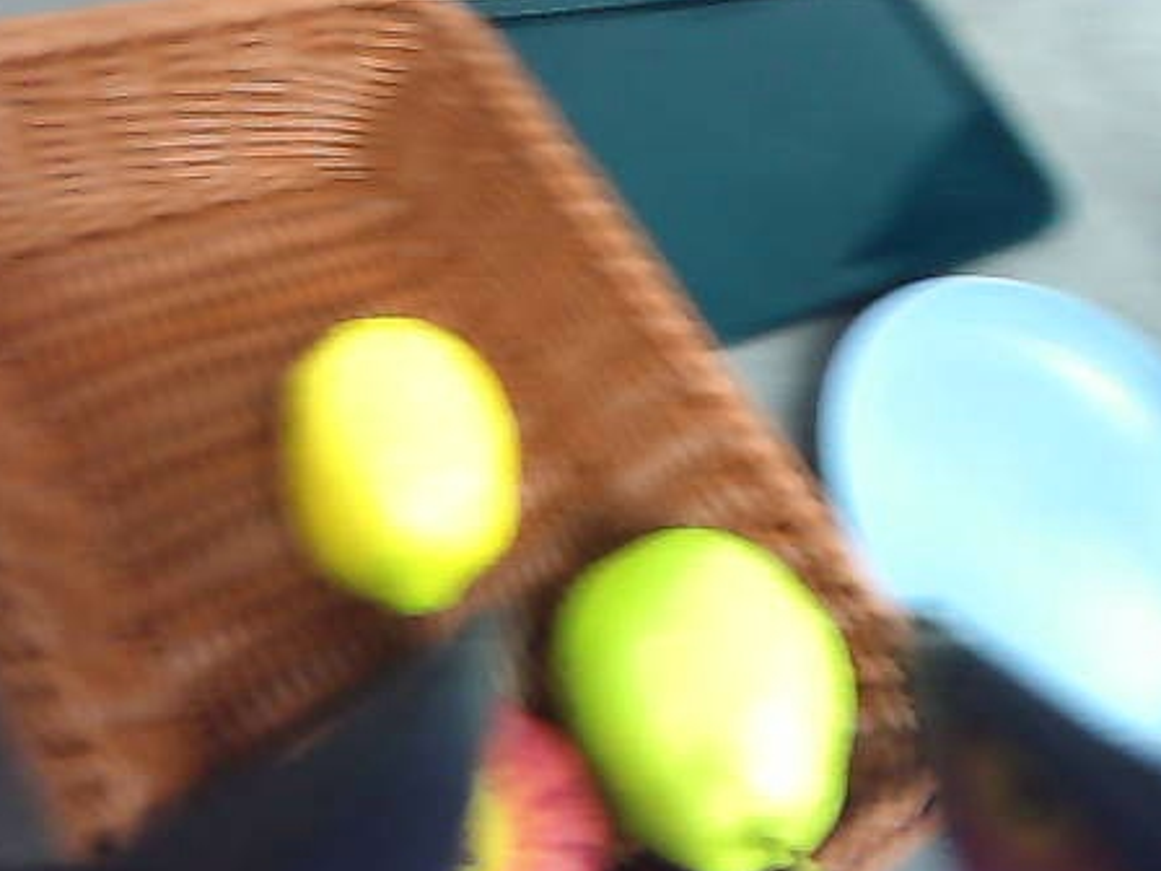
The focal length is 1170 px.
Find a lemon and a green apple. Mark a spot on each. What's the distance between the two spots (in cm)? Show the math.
Lemon: pixel (400, 460), depth ≈ 29.0 cm
Green apple: pixel (708, 698), depth ≈ 27.0 cm
Difference across the image ≈ 9.3 cm
Depth difference = 29.0 − 27.0 = 2.0 cm
Straight-line distance = √(difference across the image² + depth difference²) = √(9.3² + 2.0²) = 9.5 cm
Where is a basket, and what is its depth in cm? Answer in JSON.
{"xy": [94, 167], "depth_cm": 33.6}
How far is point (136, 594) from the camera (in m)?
0.299
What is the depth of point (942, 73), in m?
0.553
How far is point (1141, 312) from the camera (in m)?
0.534
